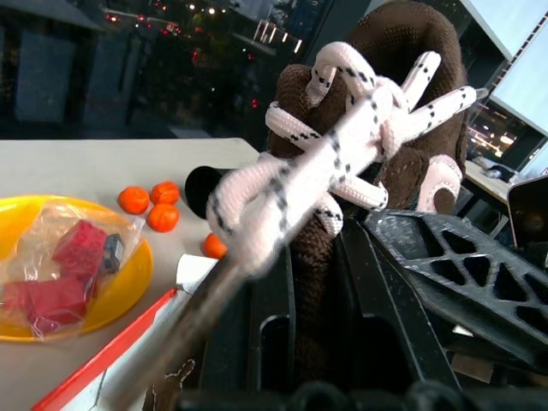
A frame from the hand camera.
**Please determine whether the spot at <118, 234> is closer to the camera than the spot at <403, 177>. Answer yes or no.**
no

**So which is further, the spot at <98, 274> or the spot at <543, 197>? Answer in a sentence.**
The spot at <98, 274> is further away.

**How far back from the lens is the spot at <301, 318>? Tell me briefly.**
Somewhere near 2.7 inches.

